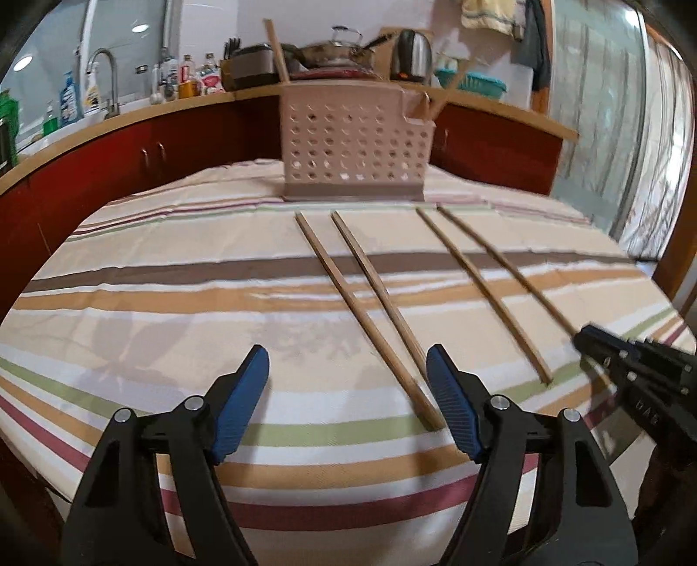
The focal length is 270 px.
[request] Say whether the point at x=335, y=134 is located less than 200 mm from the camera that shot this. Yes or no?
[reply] no
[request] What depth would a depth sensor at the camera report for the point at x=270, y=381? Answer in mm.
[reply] 131 mm
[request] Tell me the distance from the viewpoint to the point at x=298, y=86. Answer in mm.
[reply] 225 mm
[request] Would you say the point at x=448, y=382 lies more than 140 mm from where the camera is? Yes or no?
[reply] no
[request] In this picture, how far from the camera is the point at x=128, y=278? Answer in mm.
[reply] 187 mm
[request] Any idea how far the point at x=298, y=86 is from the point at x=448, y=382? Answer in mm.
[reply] 291 mm
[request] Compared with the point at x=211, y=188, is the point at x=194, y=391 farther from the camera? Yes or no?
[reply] no
